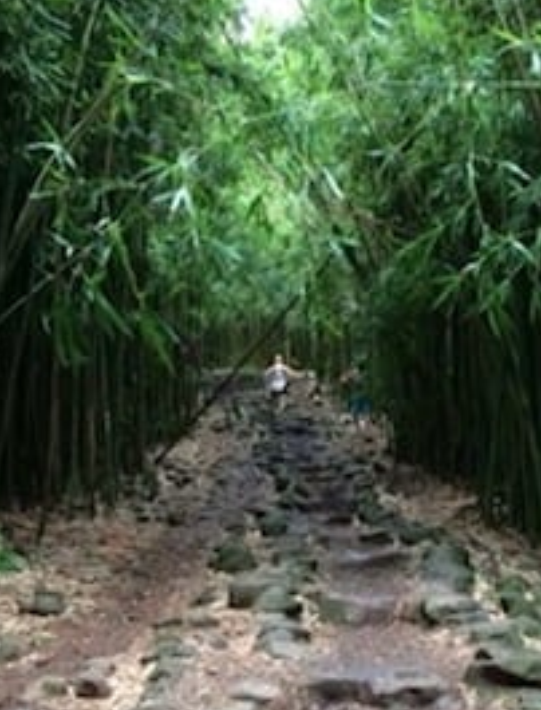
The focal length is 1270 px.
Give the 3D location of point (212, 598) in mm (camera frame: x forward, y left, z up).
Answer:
(4241, 197, -826)

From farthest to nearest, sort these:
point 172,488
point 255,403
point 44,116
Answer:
point 255,403 → point 172,488 → point 44,116

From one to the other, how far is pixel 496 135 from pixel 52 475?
2.61m

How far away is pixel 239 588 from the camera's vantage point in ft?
13.7

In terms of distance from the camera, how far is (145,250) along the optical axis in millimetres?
5534

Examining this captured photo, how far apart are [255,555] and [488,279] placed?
4.65ft

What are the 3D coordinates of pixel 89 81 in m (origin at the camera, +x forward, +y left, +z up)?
(4.81, 0.65, 0.97)

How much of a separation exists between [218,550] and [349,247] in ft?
8.54

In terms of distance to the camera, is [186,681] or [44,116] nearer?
[186,681]

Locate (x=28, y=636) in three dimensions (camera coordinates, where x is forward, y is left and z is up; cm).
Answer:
(373, 73, -84)

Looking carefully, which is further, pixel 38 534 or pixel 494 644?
pixel 38 534

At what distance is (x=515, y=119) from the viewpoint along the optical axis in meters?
4.78

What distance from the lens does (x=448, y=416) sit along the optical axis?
7.85 meters

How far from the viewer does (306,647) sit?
3504mm

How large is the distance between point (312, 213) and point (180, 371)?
232 cm

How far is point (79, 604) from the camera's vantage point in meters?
4.35

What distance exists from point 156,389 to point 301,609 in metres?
5.18

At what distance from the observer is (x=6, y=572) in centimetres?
446

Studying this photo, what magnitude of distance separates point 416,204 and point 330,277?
1714 mm

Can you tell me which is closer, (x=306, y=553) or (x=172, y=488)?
(x=306, y=553)

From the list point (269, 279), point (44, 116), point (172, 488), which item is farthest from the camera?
point (269, 279)

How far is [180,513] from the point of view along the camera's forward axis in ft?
22.2

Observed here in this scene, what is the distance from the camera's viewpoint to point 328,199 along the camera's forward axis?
24.0 feet
